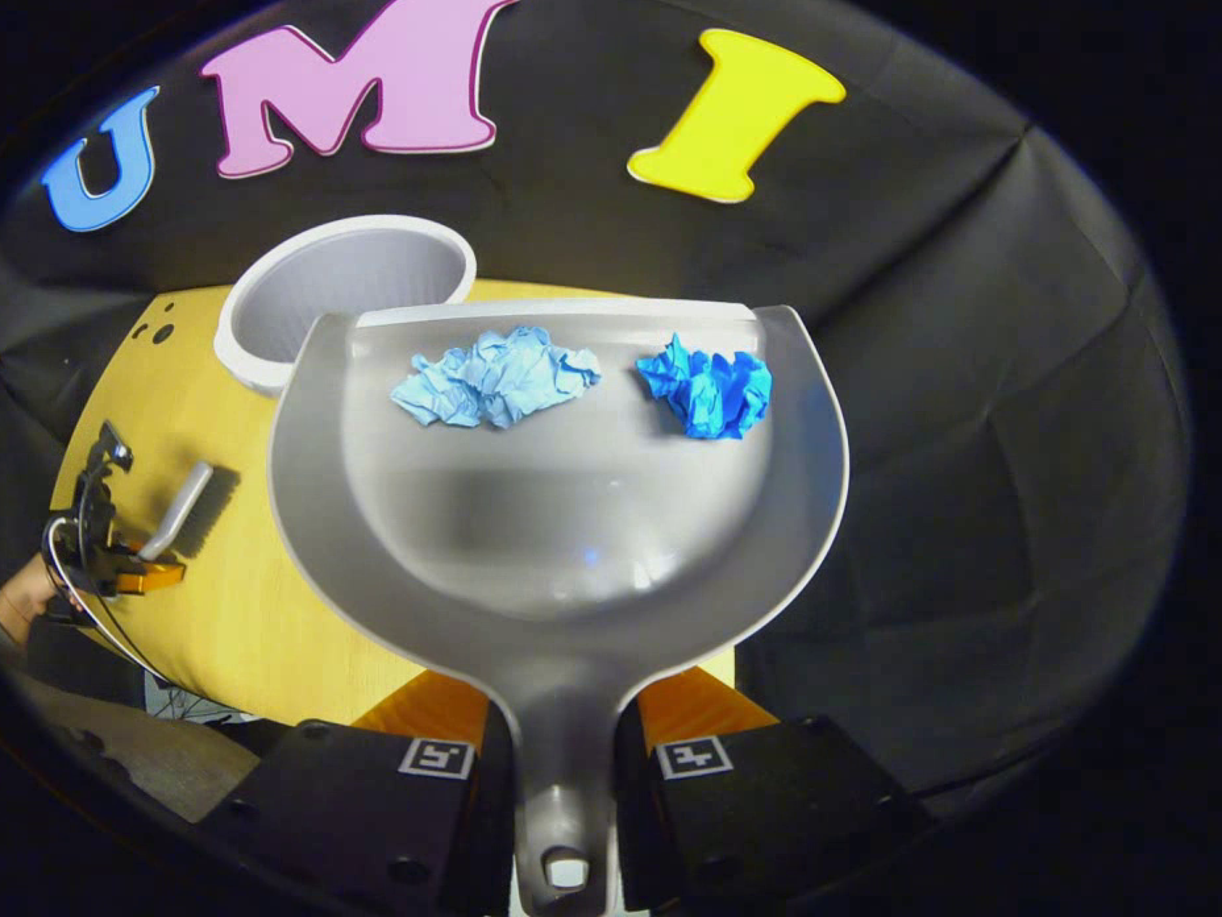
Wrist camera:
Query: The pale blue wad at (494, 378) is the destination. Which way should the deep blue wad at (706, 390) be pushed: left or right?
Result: left
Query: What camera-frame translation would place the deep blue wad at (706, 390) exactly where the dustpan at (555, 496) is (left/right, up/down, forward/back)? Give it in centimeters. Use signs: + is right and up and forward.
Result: -5.6, -4.4, +0.7
